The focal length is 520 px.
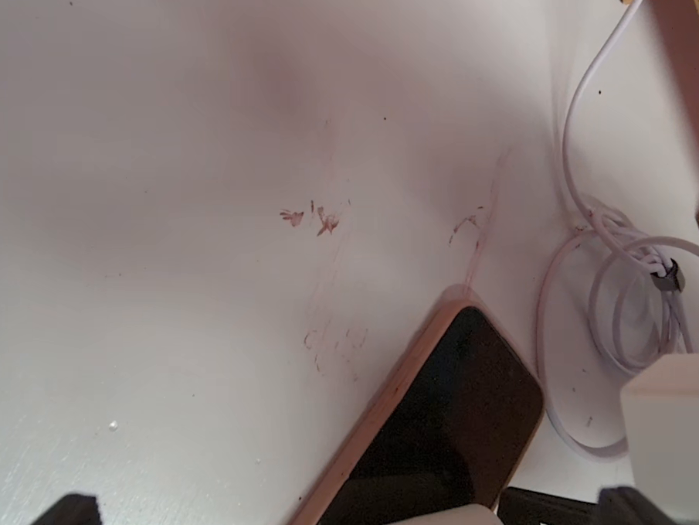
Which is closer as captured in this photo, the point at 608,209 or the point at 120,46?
the point at 120,46

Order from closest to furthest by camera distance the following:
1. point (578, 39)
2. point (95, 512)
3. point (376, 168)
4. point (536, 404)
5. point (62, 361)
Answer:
point (95, 512) < point (62, 361) < point (376, 168) < point (536, 404) < point (578, 39)

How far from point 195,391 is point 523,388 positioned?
15.2 centimetres

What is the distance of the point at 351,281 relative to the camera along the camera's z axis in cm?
22.0

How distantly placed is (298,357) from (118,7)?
136 millimetres

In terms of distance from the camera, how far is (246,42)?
19.6 cm

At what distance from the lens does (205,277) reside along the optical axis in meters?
0.190

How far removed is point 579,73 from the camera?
291 millimetres

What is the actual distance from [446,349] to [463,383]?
0.017 m

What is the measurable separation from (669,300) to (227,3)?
0.957 ft

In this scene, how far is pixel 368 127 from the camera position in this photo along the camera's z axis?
0.223 m

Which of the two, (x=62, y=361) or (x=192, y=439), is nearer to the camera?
(x=62, y=361)

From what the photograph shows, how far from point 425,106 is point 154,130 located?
4.77 inches

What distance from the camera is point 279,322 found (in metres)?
0.204

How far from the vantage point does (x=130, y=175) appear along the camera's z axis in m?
0.176

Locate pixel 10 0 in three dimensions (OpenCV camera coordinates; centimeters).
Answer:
(-10.7, -7.8, 15.8)

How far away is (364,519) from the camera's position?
0.214 m

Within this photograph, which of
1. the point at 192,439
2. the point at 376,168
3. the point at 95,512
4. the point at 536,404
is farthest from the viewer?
the point at 536,404

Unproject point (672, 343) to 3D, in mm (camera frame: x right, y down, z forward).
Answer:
(197, 45, 323)

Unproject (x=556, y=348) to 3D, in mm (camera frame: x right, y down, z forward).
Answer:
(109, 42, 280)

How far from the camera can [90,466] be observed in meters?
0.173

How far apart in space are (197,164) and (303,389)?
0.297 feet

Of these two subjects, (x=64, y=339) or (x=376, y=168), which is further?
(x=376, y=168)
